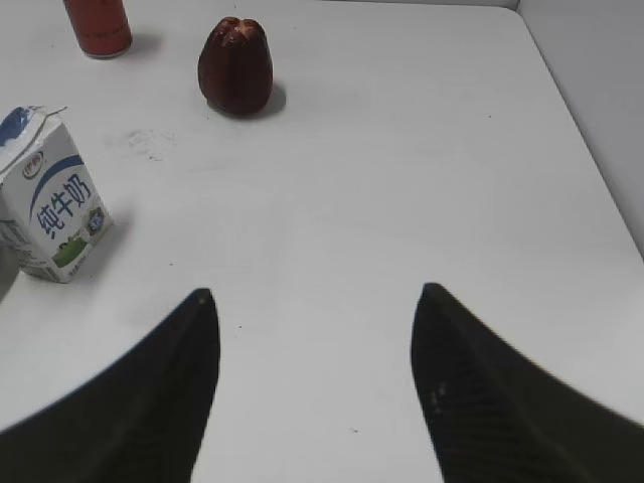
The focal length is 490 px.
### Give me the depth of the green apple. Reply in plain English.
I can't spot any green apple.

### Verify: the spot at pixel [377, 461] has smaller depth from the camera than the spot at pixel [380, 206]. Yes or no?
Yes

